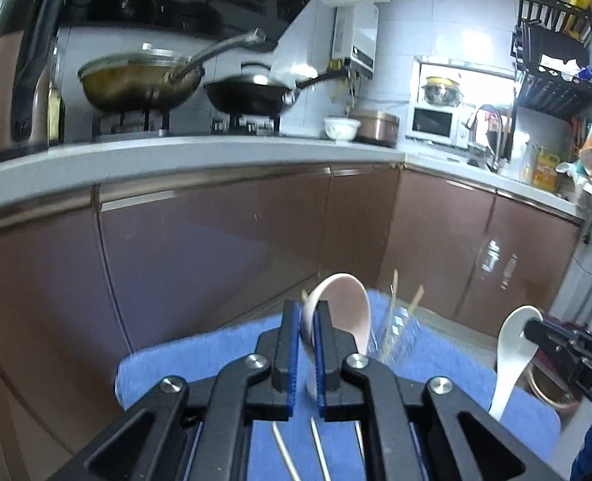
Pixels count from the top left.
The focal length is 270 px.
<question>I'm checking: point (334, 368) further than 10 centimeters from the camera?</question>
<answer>No</answer>
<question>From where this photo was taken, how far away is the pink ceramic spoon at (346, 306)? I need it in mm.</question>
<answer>143 millimeters</answer>
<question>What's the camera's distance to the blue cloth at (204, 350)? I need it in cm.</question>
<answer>43.5 centimeters</answer>
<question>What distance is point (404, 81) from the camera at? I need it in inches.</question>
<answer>58.0 inches</answer>
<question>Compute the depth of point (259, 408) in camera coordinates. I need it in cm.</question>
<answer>6.8 centimeters</answer>
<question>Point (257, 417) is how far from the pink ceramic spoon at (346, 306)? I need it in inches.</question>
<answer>3.4 inches</answer>
